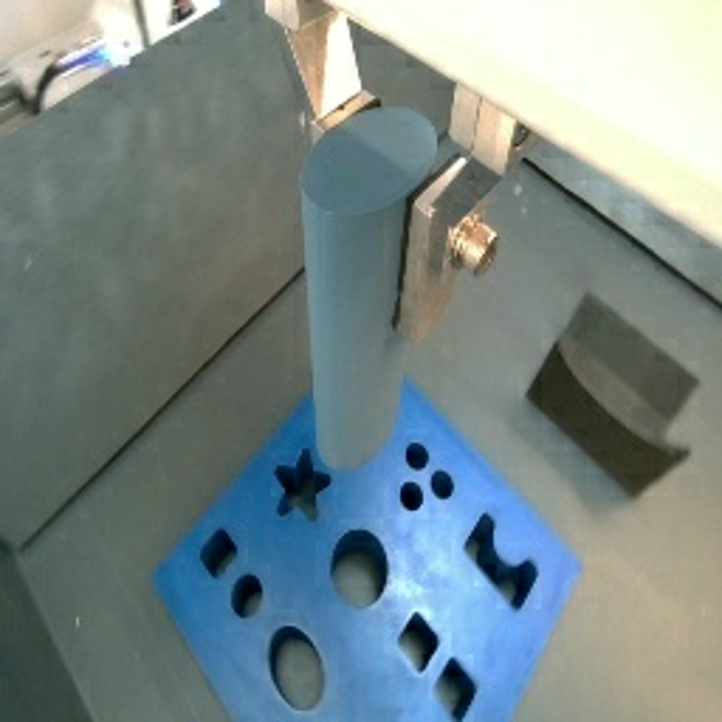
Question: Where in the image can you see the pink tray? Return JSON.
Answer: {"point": null}

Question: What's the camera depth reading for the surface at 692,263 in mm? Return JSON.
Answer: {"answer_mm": 514}

